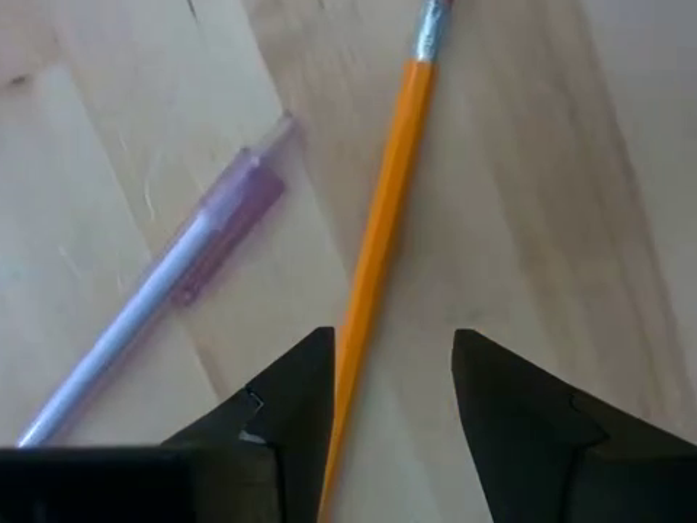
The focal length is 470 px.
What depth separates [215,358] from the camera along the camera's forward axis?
0.493 ft

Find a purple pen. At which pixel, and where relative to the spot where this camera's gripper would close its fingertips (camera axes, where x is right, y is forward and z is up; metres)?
[169,284], offset (-0.065, 0.031, 0.013)

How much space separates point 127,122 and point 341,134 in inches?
2.46

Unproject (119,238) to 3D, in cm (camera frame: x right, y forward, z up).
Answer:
(-6.9, 14.3, 0.7)

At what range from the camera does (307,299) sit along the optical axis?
0.15 meters

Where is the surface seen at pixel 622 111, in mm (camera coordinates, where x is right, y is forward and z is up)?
(86, 146, 47)

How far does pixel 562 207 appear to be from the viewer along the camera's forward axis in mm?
150

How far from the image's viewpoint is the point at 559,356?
156 mm

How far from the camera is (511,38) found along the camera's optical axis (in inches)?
5.70

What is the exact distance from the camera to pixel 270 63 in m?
0.14

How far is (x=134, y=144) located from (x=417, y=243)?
0.09m

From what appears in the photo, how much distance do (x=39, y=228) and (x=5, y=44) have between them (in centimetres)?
5.1

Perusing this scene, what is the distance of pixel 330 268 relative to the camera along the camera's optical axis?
14.9 centimetres

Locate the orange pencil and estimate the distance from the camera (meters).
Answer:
[378, 249], 0.140 meters

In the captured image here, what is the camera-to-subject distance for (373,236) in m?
0.14

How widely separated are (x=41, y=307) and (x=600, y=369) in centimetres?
18.2
